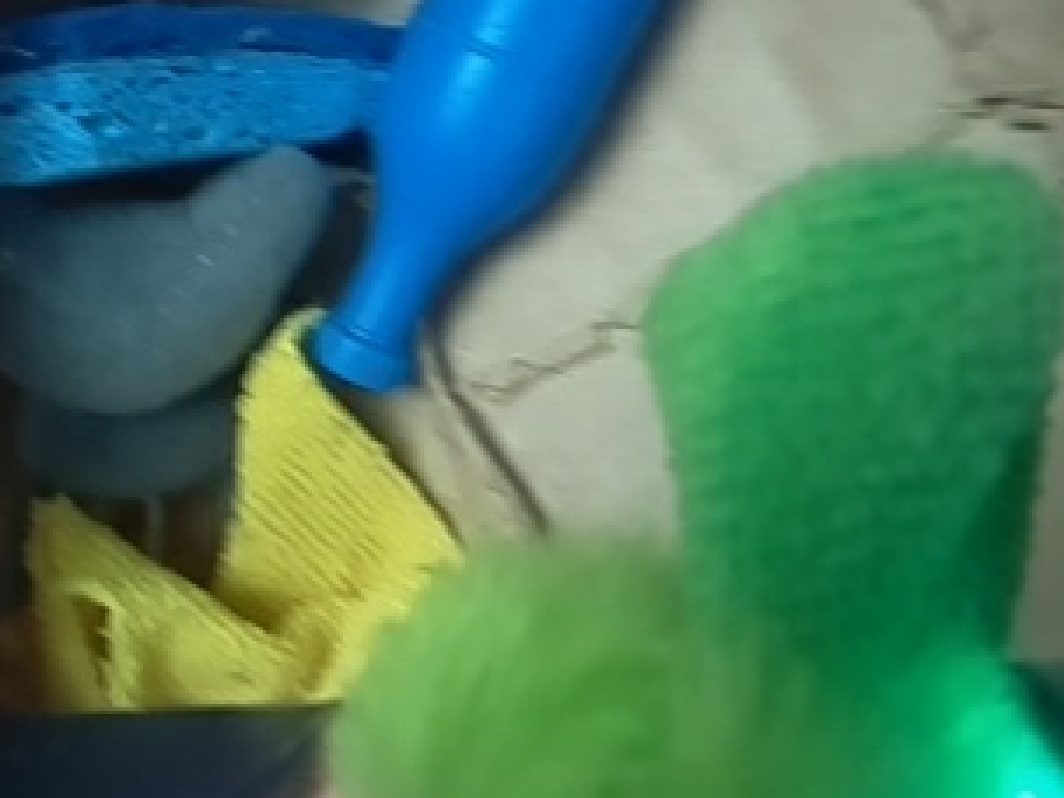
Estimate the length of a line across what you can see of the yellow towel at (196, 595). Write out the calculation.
Real size: about 6.0 cm
Opposite edges: (58, 697), (385, 456)
Size in pixels = sqrt((385 - 58)^2 + (697 - 456)^2) = 406 px
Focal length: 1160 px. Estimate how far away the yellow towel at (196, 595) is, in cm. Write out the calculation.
Distance from the camera = focal length * real size / size in pixels = 1160 * 6.0 / 406 = 17.1 cm
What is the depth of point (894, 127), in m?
0.190
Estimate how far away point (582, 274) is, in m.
0.196
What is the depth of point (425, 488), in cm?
19.8
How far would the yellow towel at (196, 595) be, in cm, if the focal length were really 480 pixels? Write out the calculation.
Distance from the camera = focal length * real size / size in pixels = 480 * 6.0 / 406 = 7.1 cm
